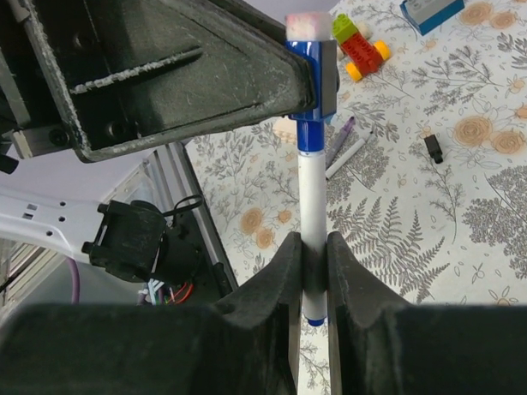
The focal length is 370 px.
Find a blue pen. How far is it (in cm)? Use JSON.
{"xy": [309, 43], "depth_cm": 10.2}
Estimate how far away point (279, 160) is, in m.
0.540
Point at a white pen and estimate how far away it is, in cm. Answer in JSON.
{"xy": [360, 142], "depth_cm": 47.0}
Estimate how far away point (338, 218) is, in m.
0.444
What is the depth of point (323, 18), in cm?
10.2
